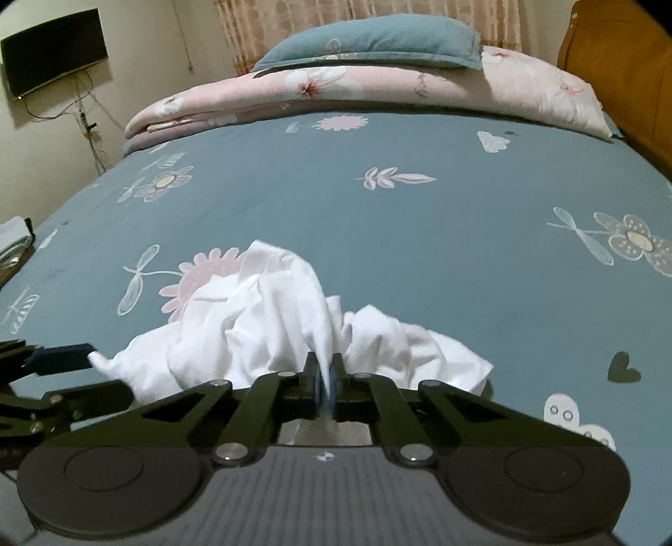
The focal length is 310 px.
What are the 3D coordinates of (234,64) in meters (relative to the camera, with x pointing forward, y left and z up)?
(2.166, 0.825, 1.999)

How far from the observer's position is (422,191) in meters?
0.420

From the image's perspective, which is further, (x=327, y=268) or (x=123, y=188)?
(x=123, y=188)

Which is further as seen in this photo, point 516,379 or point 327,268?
point 327,268

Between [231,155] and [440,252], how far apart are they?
1.969 ft

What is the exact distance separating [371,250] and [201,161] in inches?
23.67

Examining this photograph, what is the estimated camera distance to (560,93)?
21.94 inches

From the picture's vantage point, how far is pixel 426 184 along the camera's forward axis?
43.3 cm

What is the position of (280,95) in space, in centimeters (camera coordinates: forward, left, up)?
(84.8, 14.6, 61.0)

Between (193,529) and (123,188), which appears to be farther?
(123,188)

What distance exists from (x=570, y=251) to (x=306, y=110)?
2.847ft

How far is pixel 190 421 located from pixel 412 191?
427 mm

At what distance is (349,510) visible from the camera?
0.040m

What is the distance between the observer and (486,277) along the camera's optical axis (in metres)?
0.284

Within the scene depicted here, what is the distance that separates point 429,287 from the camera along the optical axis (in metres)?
0.289

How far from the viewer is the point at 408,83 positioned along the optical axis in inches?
27.35

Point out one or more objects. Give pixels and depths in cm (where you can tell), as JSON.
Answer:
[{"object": "white garment", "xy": [273, 328], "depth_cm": 14.1}, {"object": "dark screen", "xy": [55, 50]}]

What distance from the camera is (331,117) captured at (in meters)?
0.798
